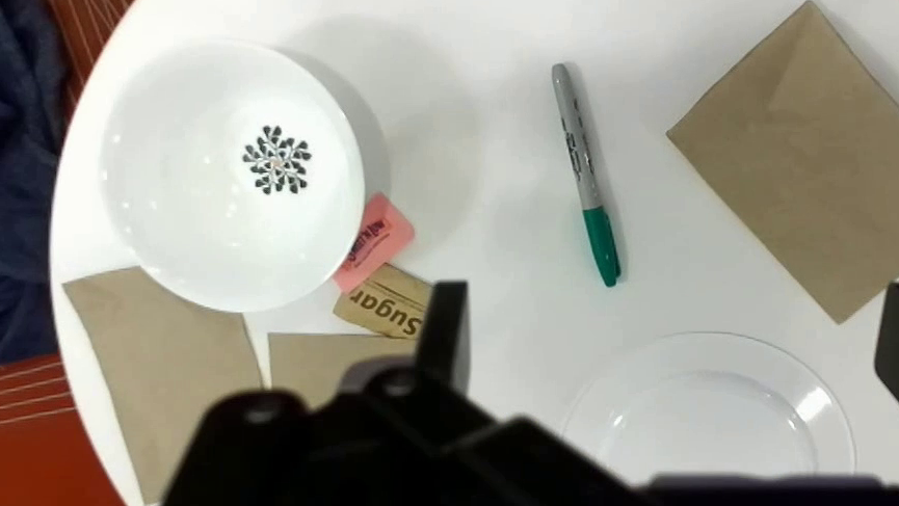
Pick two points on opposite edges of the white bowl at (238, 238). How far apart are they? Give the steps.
Real size ≈ 14.7 cm
Opposite edges: (152, 60), (313, 290)
Size in the image = sqrt((313 - 152)^2 + (290 - 60)^2) = 281 px
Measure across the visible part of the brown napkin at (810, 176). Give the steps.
Real size ≈ 10.6 cm
Opposite edges: (749, 228), (897, 105)
Size in the image = sqrt((897 - 749)^2 + (228 - 105)^2) = 192 px
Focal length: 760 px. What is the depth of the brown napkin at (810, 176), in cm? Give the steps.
Depth = focal length * real size / size in the image = 760 * 10.6 / 192 = 42.0 cm
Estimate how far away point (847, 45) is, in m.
0.42
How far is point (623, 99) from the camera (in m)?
0.45
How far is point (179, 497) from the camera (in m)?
0.09
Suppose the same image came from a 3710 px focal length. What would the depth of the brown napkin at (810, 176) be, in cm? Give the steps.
Depth = focal length * real size / size in the image = 3710 * 10.6 / 192 = 204.8 cm
